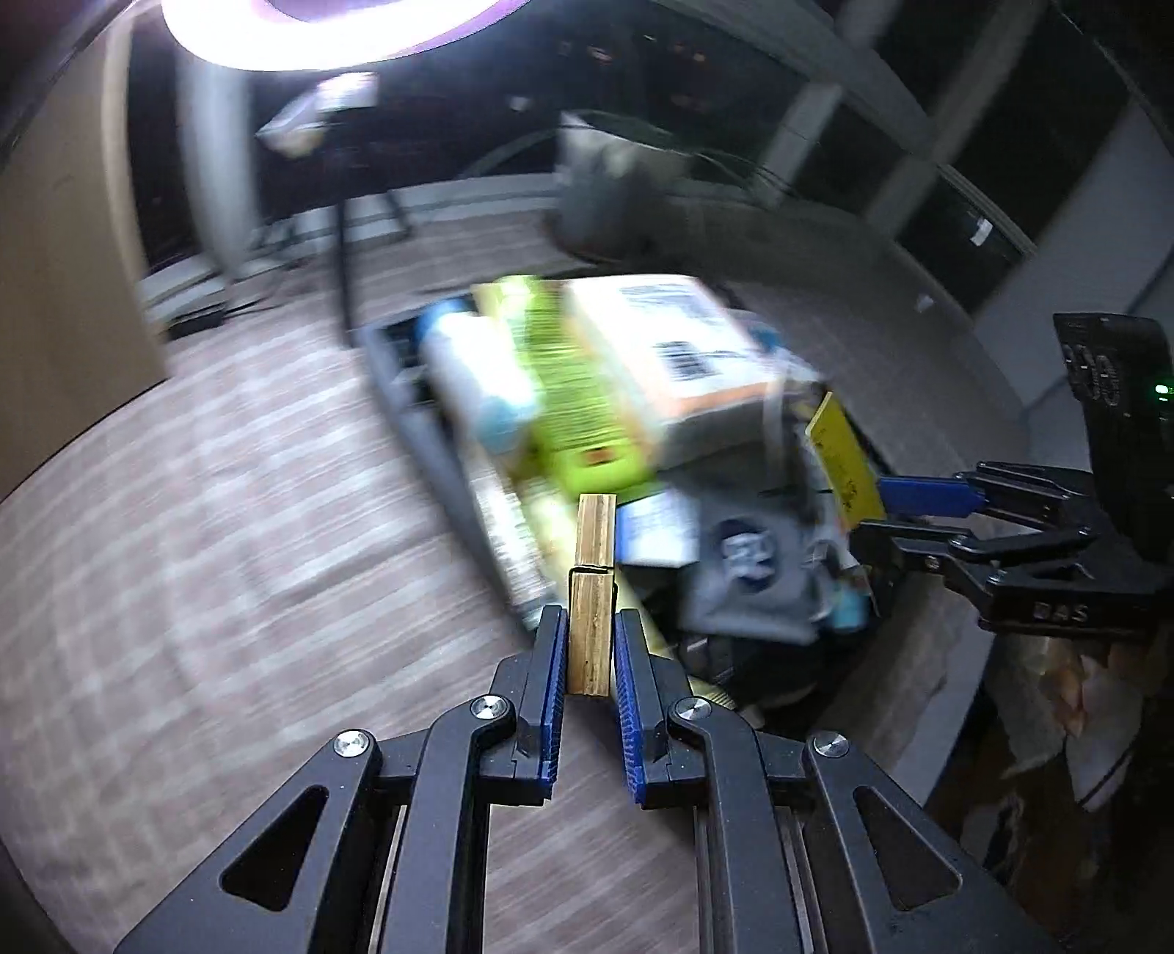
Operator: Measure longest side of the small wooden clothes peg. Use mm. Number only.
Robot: 59
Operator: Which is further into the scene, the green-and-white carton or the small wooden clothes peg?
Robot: green-and-white carton
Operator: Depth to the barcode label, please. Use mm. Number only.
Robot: 212
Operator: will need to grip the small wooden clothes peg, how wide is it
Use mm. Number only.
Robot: 13
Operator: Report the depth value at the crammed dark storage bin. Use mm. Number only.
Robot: 238
